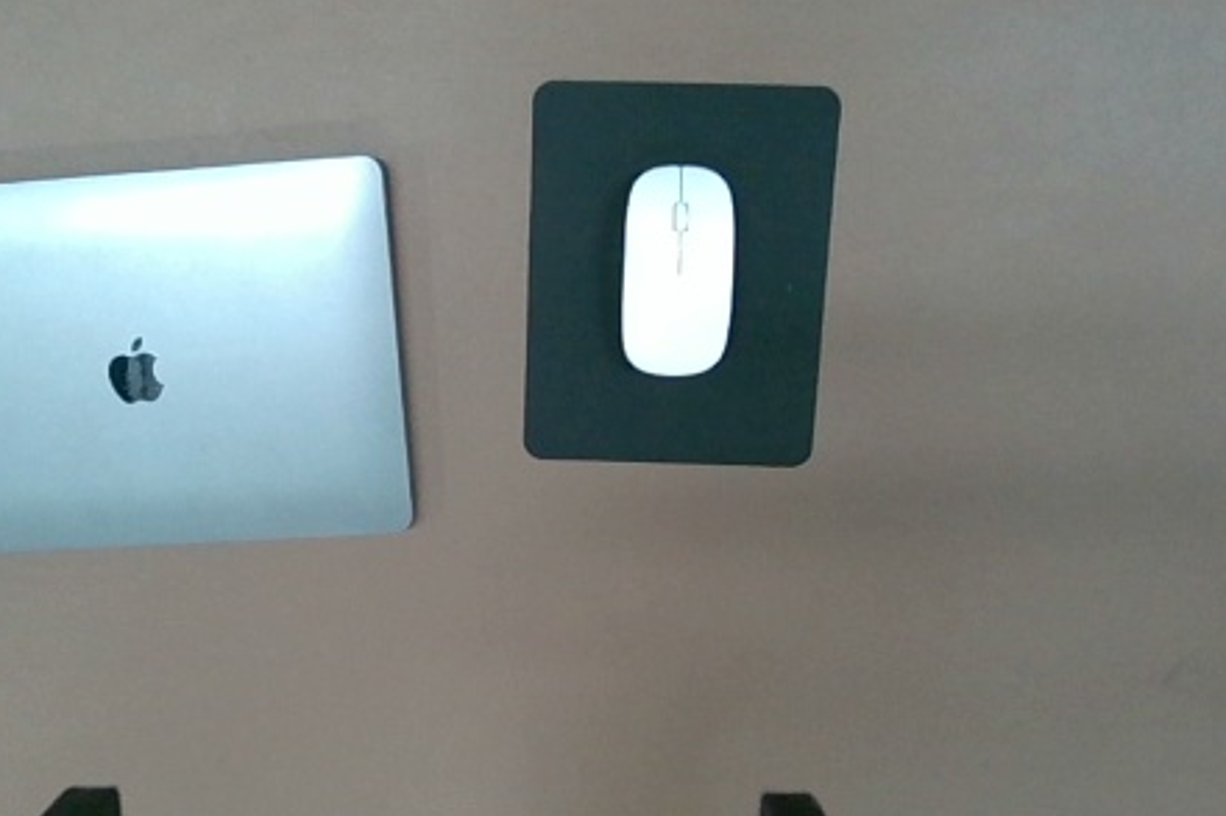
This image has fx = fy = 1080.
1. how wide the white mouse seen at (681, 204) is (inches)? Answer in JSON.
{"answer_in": 2.3}
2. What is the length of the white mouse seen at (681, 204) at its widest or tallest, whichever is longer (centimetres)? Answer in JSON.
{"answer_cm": 11.2}
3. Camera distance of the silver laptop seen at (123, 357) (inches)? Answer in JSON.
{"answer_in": 24.1}
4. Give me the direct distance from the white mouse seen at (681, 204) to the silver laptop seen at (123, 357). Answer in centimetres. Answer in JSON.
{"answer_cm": 32.2}
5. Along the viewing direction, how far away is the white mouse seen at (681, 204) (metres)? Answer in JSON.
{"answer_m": 0.572}
